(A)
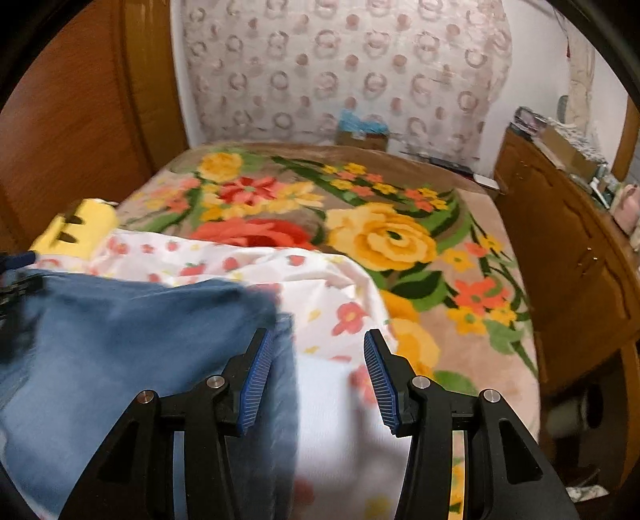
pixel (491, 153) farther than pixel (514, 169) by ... 32 cm
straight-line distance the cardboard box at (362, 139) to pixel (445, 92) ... 70 cm
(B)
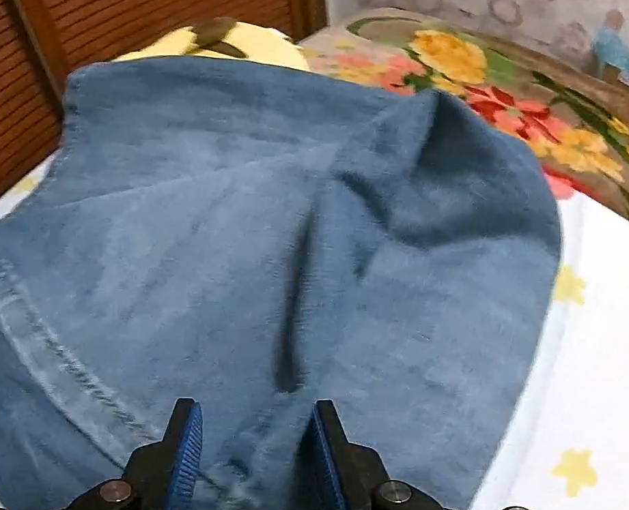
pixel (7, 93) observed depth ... 62 cm
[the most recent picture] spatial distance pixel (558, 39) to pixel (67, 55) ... 174 cm
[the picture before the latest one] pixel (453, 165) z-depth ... 148 cm
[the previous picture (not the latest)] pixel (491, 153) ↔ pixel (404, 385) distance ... 201 cm
